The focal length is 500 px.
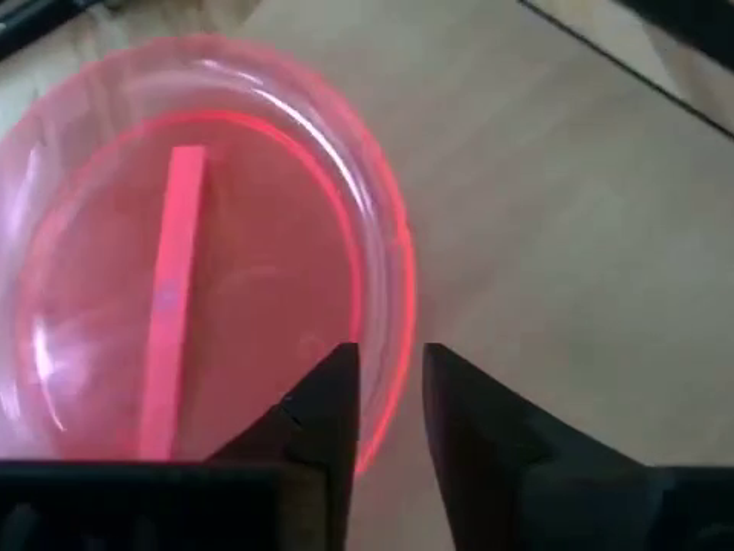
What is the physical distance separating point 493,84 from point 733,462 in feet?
0.74

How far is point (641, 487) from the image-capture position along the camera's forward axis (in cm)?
3.9

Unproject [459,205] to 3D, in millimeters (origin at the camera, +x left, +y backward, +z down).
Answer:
(-52, -283, -39)

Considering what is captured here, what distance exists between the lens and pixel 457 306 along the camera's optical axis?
0.899 feet

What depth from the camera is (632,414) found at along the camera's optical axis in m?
0.24

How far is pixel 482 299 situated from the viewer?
271 millimetres

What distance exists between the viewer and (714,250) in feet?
0.81

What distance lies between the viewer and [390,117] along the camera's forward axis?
0.995 feet

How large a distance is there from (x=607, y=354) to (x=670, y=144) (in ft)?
0.37

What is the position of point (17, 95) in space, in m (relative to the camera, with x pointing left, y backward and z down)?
(0.283, -0.389, -0.145)

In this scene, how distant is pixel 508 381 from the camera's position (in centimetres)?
26.1

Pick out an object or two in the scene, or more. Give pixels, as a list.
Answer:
- translucent pink plate [165, 262]

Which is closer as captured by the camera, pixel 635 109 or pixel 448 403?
pixel 448 403

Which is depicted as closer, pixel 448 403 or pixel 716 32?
pixel 448 403

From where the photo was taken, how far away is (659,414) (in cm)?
24.1

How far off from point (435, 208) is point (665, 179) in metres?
0.12

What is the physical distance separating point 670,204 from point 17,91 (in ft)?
1.55

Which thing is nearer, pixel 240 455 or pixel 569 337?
pixel 240 455
